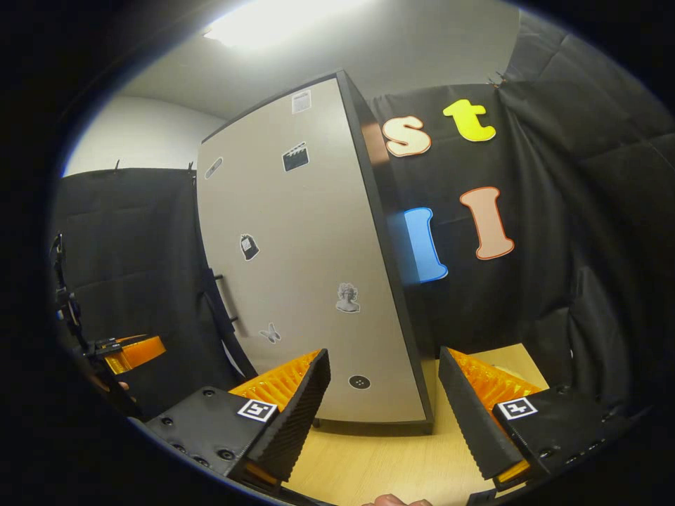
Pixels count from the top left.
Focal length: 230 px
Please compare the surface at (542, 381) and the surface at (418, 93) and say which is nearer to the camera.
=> It looks like the surface at (542, 381) is nearer.
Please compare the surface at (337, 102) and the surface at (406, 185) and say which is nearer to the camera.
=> It looks like the surface at (337, 102) is nearer.
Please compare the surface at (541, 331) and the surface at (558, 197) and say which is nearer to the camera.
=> It looks like the surface at (558, 197) is nearer.
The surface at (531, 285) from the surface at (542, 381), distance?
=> Just about 0.396m.
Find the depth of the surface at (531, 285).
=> Roughly 0.565m.
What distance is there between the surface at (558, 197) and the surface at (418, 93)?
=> My estimate is 0.720m.
